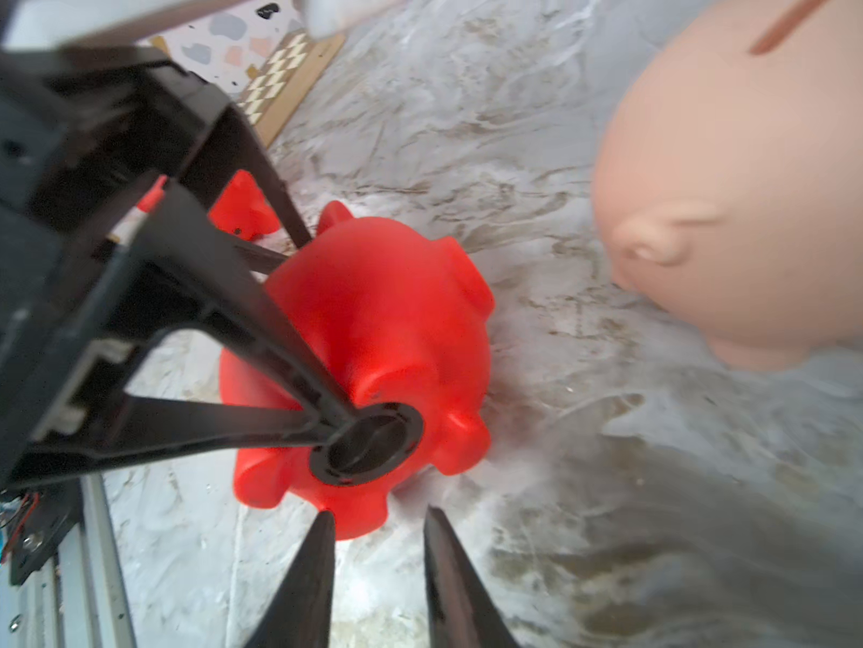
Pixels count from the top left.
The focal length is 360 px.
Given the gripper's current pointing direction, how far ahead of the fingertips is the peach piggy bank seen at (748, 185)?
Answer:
about 1.1 in
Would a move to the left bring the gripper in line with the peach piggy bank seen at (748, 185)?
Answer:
no
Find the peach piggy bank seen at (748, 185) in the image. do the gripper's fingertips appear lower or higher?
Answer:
lower
